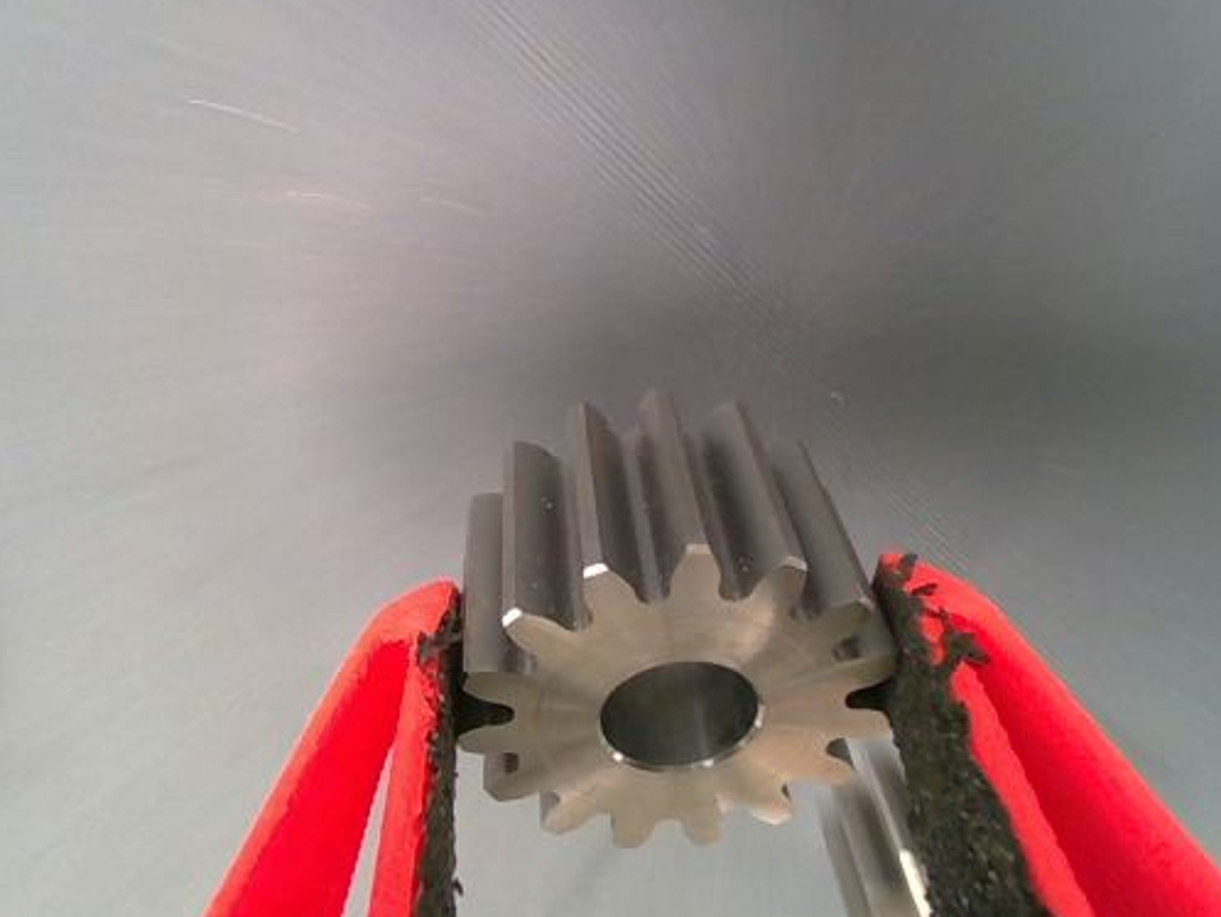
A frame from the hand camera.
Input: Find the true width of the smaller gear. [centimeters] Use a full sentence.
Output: The breadth of the smaller gear is about 3.7 centimetres.
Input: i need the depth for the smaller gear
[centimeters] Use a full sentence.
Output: The depth of the smaller gear is 9.2 centimetres.
